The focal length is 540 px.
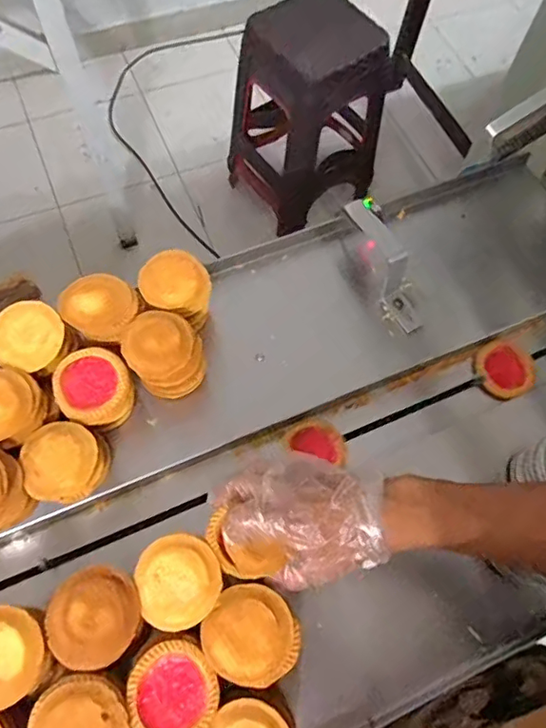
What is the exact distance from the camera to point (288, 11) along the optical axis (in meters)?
1.25

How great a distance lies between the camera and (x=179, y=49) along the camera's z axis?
1906 millimetres

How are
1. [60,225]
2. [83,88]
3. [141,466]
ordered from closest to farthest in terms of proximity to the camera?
1. [141,466]
2. [83,88]
3. [60,225]

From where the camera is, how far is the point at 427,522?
406 mm

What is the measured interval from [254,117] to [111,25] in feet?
2.19

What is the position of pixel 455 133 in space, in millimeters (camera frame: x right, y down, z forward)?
(581, -736, 1729)

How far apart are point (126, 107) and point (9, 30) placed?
2.872 feet

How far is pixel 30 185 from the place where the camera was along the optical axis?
165.5 cm

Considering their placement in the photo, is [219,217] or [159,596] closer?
[159,596]

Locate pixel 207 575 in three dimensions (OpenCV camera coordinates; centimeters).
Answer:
(-5.5, 17.7, 45.2)

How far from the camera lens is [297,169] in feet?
4.87

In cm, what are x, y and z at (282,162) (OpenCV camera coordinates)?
(2.4, -54.6, 146.9)

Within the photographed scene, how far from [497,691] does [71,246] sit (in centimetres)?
152.1

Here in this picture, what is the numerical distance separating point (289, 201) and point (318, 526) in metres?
1.27

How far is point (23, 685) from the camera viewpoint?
413mm

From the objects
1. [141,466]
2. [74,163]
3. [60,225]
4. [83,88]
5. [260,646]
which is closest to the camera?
[260,646]

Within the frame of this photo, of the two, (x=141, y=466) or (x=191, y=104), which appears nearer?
(x=141, y=466)

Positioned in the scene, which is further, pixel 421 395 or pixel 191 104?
pixel 191 104

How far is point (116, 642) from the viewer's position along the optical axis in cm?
42.3

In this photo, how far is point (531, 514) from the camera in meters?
0.38

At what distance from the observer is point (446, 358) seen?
658 mm

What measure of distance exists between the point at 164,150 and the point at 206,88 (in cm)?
34.4

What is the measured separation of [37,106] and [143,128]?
37.9 centimetres
